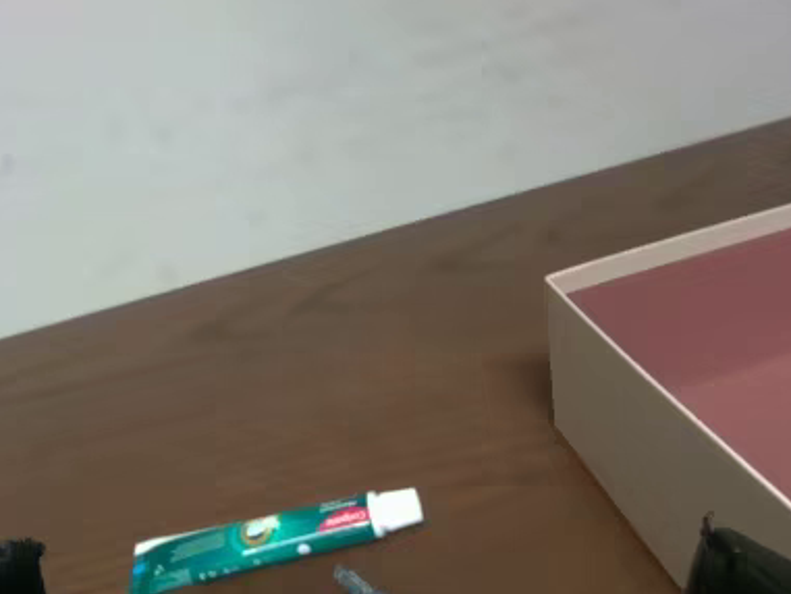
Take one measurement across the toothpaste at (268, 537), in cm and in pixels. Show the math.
Physical size: about 14.3 cm
Opposite edges: (133, 573), (418, 499)
Size in the image = sqrt((418 - 133)^2 + (573 - 499)^2) = 294 px
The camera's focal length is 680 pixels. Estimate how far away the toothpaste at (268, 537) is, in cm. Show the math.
Depth = focal length * physical size / size in the image = 680 * 14.3 / 294 = 33.1 cm
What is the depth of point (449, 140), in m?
0.601
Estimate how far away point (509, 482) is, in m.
0.335
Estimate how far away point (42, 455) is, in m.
0.436
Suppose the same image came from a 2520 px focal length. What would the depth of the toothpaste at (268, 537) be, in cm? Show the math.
Depth = focal length * physical size / size in the image = 2520 * 14.3 / 294 = 122.6 cm
